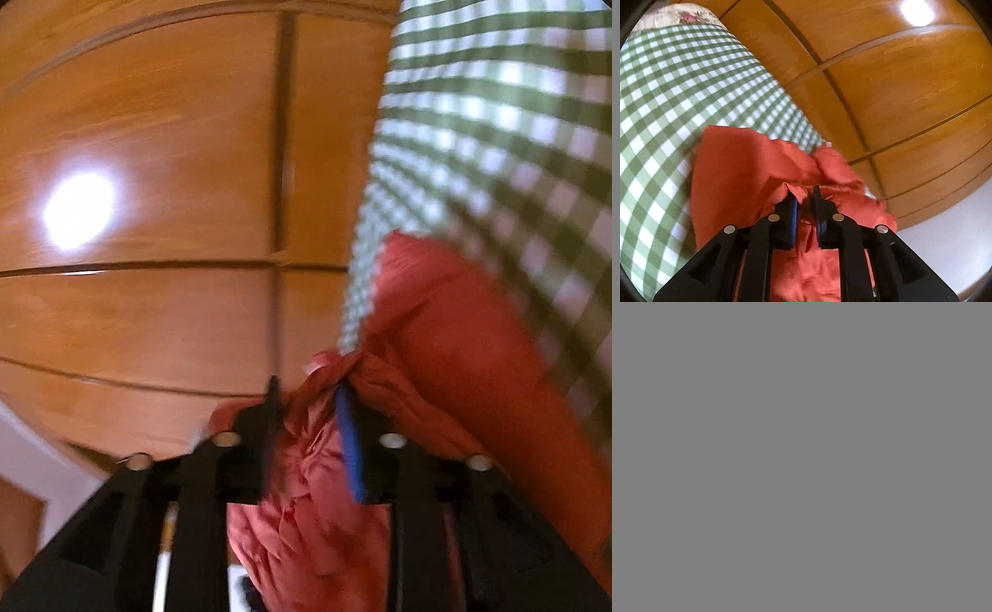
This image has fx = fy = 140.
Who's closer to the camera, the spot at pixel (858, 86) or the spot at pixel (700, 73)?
the spot at pixel (700, 73)

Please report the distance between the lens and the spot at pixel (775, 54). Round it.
33 cm

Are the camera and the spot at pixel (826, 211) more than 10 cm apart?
no

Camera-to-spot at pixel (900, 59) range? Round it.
28 cm

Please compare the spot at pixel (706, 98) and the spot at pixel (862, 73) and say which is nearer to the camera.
the spot at pixel (706, 98)

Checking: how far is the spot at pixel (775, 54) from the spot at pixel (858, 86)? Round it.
25 cm

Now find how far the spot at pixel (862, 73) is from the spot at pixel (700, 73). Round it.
39 cm

